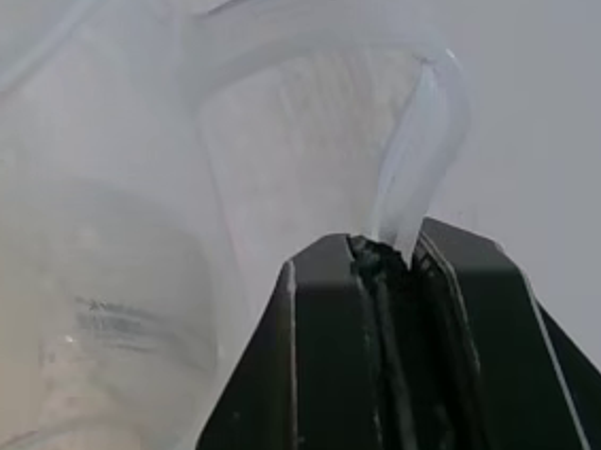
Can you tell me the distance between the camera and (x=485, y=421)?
0.201ft

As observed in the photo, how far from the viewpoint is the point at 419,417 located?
0.06 metres

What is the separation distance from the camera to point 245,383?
0.07m

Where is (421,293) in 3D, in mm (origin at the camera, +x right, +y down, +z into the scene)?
(11, 6, 76)

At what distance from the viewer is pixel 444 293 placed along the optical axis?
0.233 ft

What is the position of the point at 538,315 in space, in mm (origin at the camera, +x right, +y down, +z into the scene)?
(20, 8, 70)

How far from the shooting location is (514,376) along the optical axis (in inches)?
2.53

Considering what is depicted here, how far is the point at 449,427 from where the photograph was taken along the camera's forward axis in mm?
64

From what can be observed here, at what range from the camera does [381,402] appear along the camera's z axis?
6.3 cm

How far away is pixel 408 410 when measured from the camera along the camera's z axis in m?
0.07

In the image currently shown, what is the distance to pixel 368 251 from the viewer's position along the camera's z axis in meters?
0.08

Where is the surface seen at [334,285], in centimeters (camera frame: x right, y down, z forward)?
(0.3, 0.5, 7.3)
